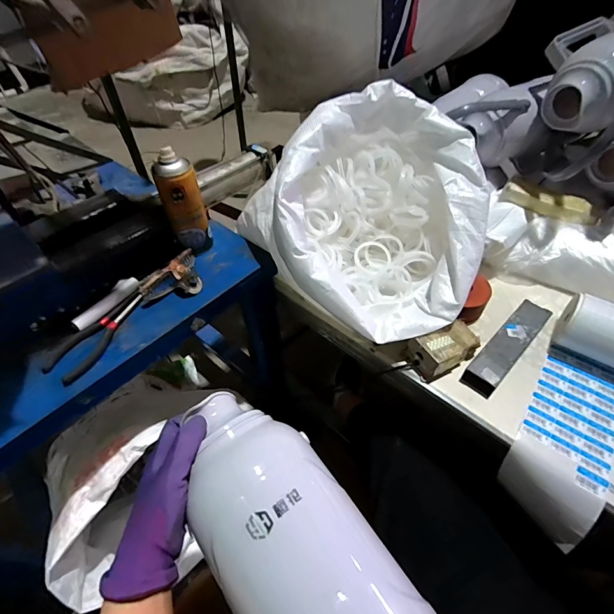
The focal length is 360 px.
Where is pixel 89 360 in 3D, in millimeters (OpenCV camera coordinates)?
(-309, 76, 506)

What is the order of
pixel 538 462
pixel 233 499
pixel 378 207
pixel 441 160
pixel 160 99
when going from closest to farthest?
pixel 233 499 < pixel 538 462 < pixel 441 160 < pixel 378 207 < pixel 160 99

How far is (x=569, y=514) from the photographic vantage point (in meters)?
0.446

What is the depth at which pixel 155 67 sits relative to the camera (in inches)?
88.66

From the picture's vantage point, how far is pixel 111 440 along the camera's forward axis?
0.627 m

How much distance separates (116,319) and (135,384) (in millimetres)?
455

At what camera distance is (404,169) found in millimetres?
596

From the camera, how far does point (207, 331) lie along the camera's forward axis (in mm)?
1133

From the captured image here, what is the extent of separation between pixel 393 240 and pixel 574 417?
0.374 meters

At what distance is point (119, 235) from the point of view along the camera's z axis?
1.990ft

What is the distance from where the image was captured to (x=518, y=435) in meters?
0.491

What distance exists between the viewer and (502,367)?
1.737 ft

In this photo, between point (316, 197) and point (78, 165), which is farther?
point (78, 165)

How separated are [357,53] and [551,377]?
77.2 centimetres

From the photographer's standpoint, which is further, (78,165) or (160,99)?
(160,99)

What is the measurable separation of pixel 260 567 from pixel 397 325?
354 mm

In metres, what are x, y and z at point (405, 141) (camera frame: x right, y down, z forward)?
(0.174, -0.294, 0.631)

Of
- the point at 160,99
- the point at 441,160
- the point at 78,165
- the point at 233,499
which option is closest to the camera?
the point at 233,499

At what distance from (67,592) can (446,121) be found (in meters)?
0.943

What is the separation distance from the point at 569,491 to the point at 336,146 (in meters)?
0.601

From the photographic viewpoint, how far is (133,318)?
22.15 inches

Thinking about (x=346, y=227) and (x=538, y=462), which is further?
(x=346, y=227)

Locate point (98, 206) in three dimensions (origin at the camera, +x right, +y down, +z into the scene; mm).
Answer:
(-368, -178, 629)
